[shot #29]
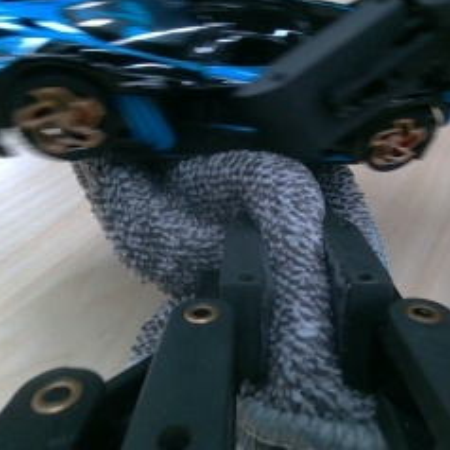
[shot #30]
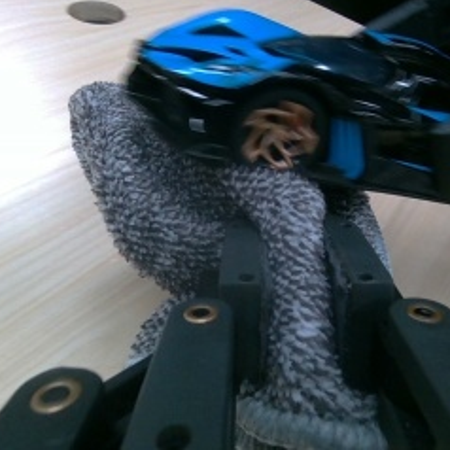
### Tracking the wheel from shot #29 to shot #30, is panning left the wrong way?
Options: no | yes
yes

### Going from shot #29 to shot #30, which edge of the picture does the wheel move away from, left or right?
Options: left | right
left

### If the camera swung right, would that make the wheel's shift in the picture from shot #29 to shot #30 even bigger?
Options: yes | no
no

